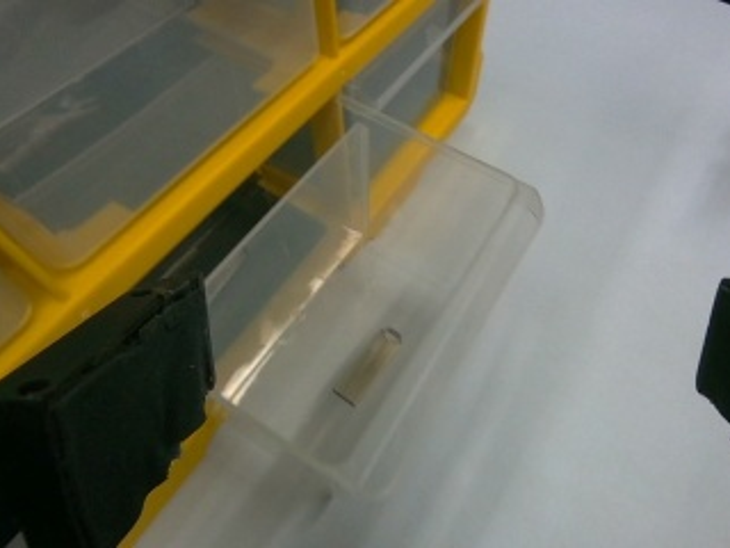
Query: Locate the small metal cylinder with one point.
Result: (368,368)
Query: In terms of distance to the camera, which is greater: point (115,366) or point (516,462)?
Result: point (516,462)
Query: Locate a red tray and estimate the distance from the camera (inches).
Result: Not in view.
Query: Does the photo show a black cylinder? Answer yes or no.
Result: No.
